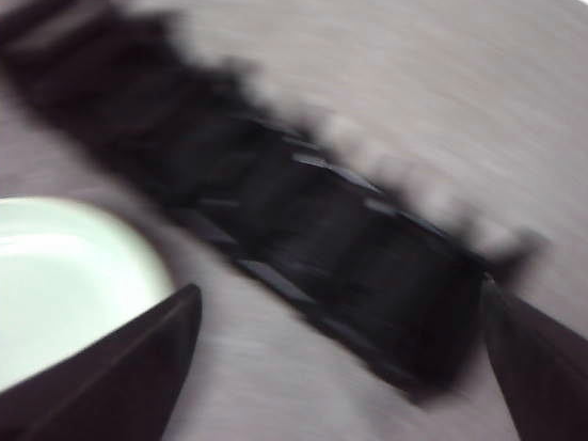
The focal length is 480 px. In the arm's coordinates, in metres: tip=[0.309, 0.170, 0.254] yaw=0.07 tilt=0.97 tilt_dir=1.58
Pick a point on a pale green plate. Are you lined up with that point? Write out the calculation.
Pale green plate: pixel (75, 272)
Going straight down, the gripper lands at: (301, 427)
Gap right in the image ~ -0.158 m
Gap up in the image ~ 0.086 m
Image right, in the arm's axes = (cos(yaw), sin(yaw)) = (cos(0.07), sin(0.07)) = (0.998, 0.070)
Image up, in the arm's axes = (-sin(yaw), cos(yaw)) = (-0.070, 0.998)
Move = gap right * image right + gap up * image up = -0.158 * (0.998, 0.070) + 0.086 * (-0.070, 0.998) = (-0.164, 0.075) m
New position = tip + move = (0.309, 0.170) + (-0.164, 0.075) = (0.145, 0.245) m
Distance to move = sqrt((-0.164)**2 + 0.075**2) = 0.180 m
Lined up (within 0.02 m)? 0.180 >= 0.02, so no
